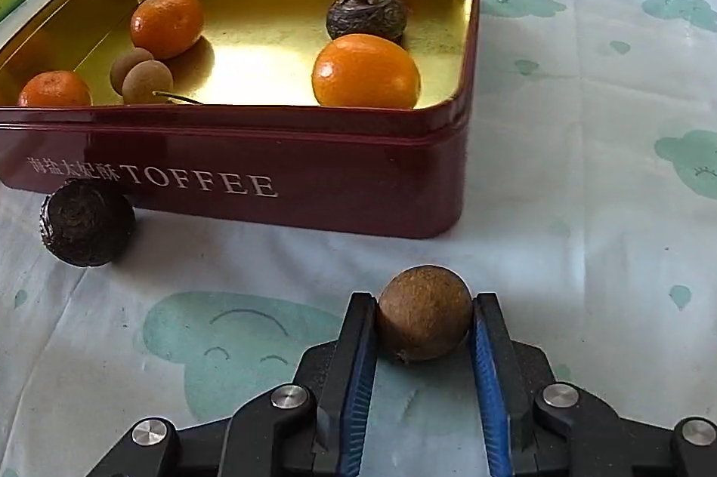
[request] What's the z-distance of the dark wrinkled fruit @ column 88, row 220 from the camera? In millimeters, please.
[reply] about 129 millimeters
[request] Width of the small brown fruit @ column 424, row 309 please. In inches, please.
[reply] about 0.9 inches
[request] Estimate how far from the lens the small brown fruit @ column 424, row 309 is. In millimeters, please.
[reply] about 109 millimeters
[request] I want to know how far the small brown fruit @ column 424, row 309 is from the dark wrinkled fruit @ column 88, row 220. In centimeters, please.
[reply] about 11.8 centimeters
